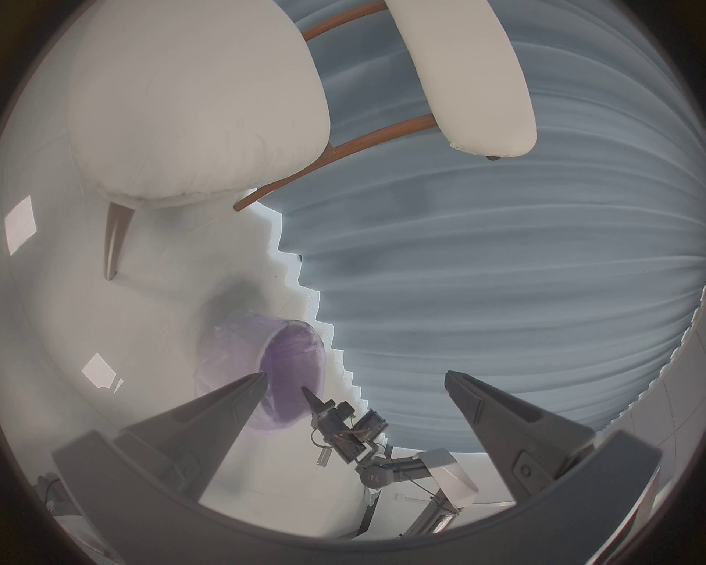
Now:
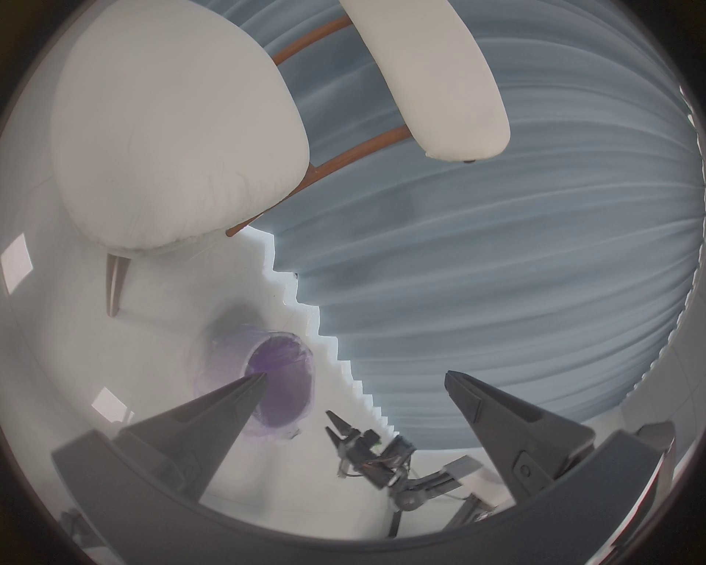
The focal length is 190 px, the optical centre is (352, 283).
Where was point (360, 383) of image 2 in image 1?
[350, 374]
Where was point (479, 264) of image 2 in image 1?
[487, 267]
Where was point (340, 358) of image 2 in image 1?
[334, 346]
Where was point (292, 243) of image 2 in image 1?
[299, 224]
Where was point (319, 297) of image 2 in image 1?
[321, 282]
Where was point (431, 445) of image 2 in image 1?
[414, 444]
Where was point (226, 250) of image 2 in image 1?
[232, 224]
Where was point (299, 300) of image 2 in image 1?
[301, 283]
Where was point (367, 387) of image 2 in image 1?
[358, 379]
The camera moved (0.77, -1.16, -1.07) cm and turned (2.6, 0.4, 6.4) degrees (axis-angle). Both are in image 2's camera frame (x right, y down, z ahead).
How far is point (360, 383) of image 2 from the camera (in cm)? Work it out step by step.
In image 1: (350, 374)
Lens distortion: too large to triangulate
Depth ≈ 114.0 cm
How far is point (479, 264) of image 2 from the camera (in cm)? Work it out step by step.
In image 1: (487, 267)
Lens distortion: too large to triangulate
Depth ≈ 48.8 cm
